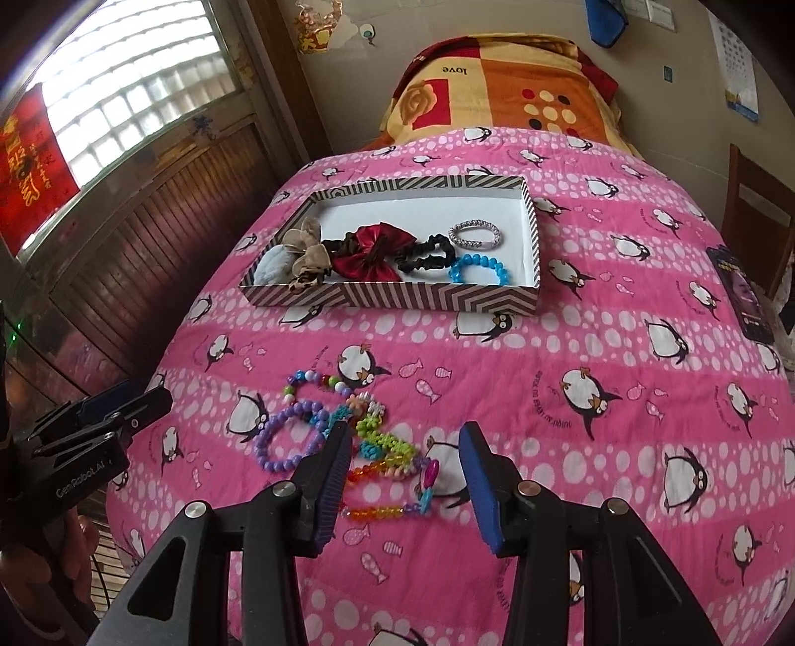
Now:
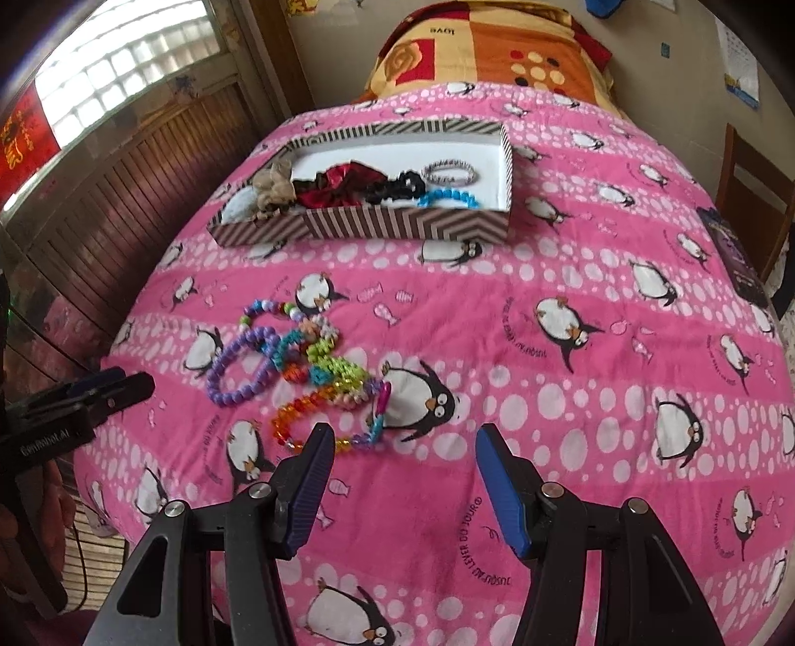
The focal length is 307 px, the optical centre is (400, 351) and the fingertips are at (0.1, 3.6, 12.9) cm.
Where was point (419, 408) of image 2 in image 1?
[461, 478]
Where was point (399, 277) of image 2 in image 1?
[437, 352]
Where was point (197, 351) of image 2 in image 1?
[240, 416]
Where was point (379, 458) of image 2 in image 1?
[428, 523]
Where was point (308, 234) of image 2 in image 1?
[344, 302]
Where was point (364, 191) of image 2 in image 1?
[395, 256]
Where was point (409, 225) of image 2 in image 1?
[444, 300]
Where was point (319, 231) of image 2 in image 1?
[355, 300]
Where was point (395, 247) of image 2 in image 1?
[431, 319]
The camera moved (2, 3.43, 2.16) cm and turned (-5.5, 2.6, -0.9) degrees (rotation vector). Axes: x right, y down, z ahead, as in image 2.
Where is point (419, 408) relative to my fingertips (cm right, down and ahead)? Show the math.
In image 1: (461, 478)
Lens distortion: too large to triangulate
Estimated depth ≈ 18.0 cm
Right of the camera = (x − centre x) × depth ÷ focal length = (419 − 400) × 18.0 ÷ 307 = 1.1 cm
Down from the camera = (y − centre y) × depth ÷ focal length = (408 − 351) × 18.0 ÷ 307 = 3.3 cm
From the fingertips = (right, down, depth) − fingertips = (1.1, 3.3, 18.0) − (0.1, 3.6, 12.9) = (1.0, -0.3, 5.1) cm
Between the fingers? no
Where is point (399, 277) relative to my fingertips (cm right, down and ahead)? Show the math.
In image 1: (437, 352)
Lens distortion: small
Corrected for the turn = (437, 352) rotated by (5.5, -2.6, 0.9) degrees = (423, 323)
Shift in y = 323 − 277 = 46 px
Pixels from centre = 323 − 351 = -28 px
Depth = (focal length × move down − pixels from centre × move ahead) ÷ shift = (307 × 3.43 − (-28) × 2.16) ÷ 46 = (1053.01 − (-60.48)) ÷ 46 = 1113.49 ÷ 46 = 24.2 cm
Right of the camera ≈ -0.1 cm
Down from the camera ≈ -6.0 cm
From the fingertips = (right, down, depth) − fingertips = (-0.1, -6.0, 24.2) − (0.1, 3.6, 12.9) = (-0.2, -9.6, 11.3) cm
Between the fingers? no
